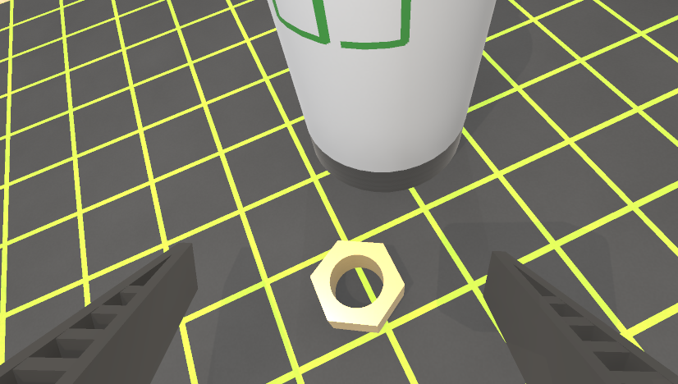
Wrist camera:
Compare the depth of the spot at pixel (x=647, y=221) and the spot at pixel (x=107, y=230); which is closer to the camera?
the spot at pixel (x=647, y=221)

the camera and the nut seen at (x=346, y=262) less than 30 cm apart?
yep

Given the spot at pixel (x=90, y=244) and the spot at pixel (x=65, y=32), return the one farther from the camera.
the spot at pixel (x=65, y=32)

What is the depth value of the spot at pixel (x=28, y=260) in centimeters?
15.2 cm

